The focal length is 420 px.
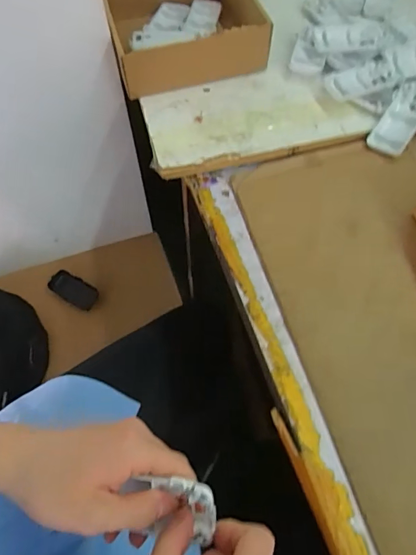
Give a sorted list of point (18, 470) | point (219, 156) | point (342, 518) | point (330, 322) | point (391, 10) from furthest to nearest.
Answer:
point (391, 10) → point (219, 156) → point (330, 322) → point (342, 518) → point (18, 470)

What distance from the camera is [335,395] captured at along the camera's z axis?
41.8 centimetres

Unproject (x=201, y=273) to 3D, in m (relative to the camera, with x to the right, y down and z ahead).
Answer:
(-0.014, -0.009, 0.808)

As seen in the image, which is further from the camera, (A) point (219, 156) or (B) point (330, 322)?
(A) point (219, 156)

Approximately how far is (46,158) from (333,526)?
62.7 centimetres

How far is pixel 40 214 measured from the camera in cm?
77.0

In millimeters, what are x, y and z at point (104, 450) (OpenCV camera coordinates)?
(-71, 116, 289)

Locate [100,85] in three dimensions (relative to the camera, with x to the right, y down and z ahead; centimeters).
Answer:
(-15.7, -28.2, 59.3)

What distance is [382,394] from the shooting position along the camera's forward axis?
415 mm

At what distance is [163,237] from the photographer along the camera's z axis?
0.943m

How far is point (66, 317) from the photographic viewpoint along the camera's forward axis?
35.05 inches

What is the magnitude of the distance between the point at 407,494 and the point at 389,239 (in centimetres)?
24.8

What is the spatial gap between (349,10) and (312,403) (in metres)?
0.596

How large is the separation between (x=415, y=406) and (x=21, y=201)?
66.6cm

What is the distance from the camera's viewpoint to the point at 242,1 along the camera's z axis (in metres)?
0.607

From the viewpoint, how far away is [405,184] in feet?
1.665

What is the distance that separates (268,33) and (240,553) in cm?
55.8

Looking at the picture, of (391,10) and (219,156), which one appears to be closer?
(219,156)

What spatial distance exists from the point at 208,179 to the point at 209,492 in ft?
1.188

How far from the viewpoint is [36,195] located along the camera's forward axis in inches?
28.74

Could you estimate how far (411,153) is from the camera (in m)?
0.524

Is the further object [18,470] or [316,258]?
[316,258]

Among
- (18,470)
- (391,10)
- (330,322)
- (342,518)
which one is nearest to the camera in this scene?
(18,470)
